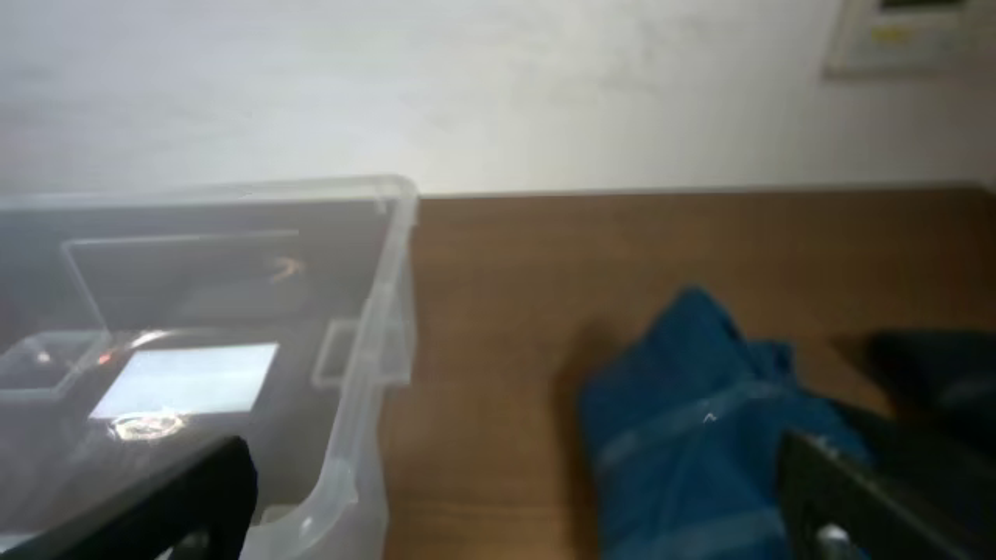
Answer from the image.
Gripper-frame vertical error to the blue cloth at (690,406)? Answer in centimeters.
It's 9.9 centimeters down in the gripper's frame.
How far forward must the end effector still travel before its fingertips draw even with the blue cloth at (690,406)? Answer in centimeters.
About 14.0 centimeters, forward only.
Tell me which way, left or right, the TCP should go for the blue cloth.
Going by the photo, right.
